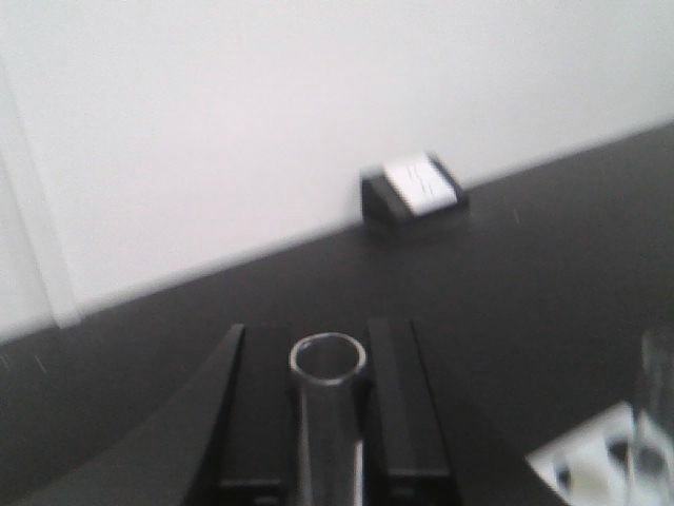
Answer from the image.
Can you tell me which is farther away, the surface at (282, 100) or the surface at (26, 368)?
Answer: the surface at (282, 100)
I'd like the distance from the camera to the surface at (480, 377). In inches, please.
Answer: 18.0 inches
Estimate the camera's range to the surface at (582, 359). In inches, please.
Answer: 18.4 inches
how far away is the surface at (97, 239) from the camera in this shot
In inches, please.
Answer: 24.1 inches
Please report the distance between the lens and the surface at (179, 19). In inches, please.
Answer: 23.3 inches
